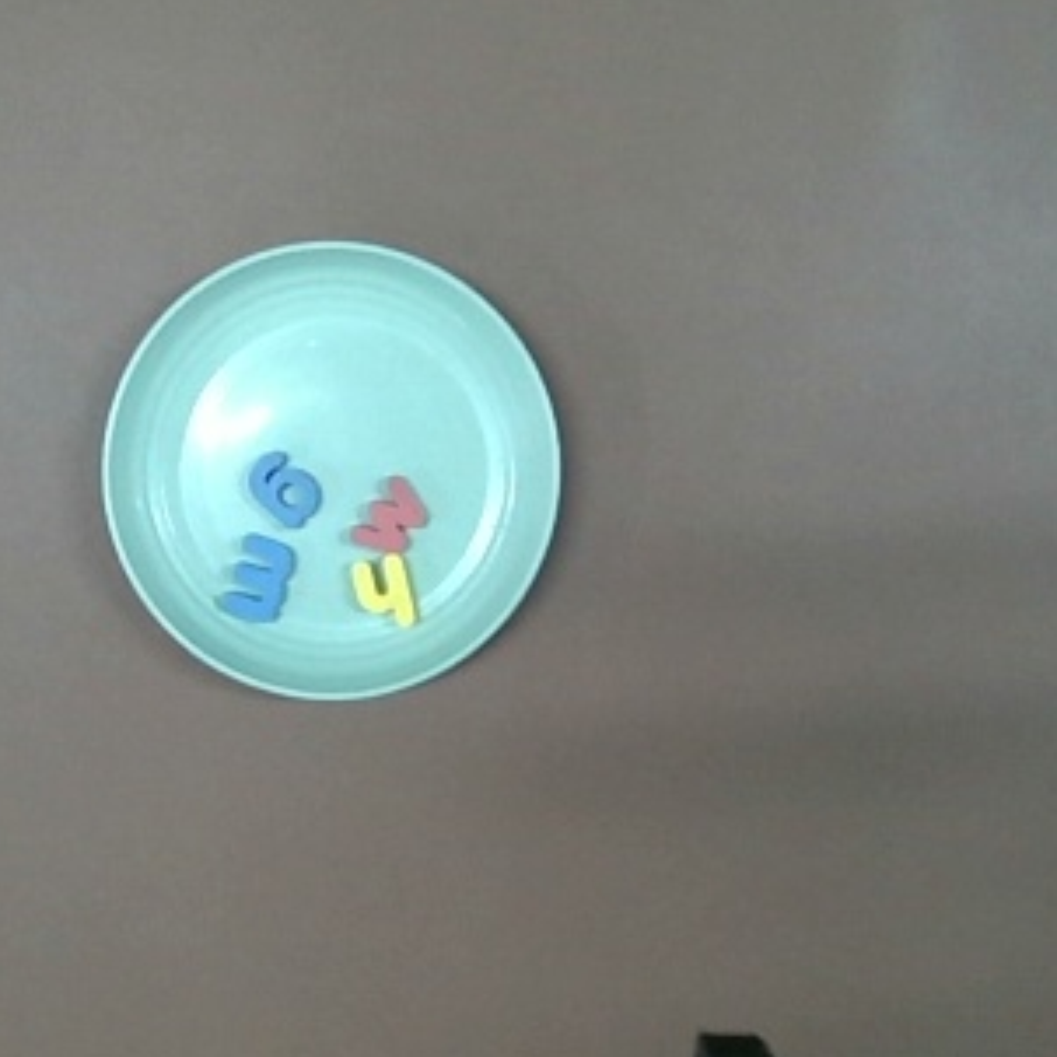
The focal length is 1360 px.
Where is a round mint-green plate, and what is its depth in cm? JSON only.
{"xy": [337, 355], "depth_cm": 60.2}
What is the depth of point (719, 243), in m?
0.61
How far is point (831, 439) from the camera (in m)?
0.62
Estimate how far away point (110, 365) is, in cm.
60.8
